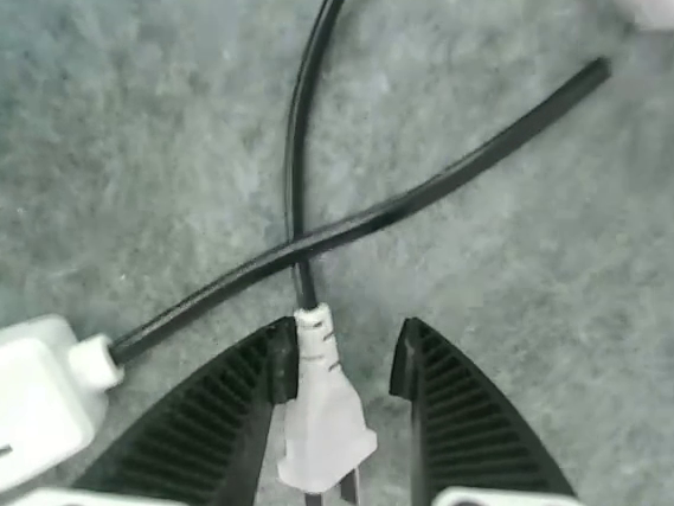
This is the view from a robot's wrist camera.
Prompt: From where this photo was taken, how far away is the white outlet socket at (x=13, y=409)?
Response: About 11.6 centimetres from the camera.

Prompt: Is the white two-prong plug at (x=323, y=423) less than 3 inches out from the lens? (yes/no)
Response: No.

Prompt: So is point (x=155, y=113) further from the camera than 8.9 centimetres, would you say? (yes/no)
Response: Yes.

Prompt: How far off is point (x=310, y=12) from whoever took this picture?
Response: Roughly 12.2 centimetres.

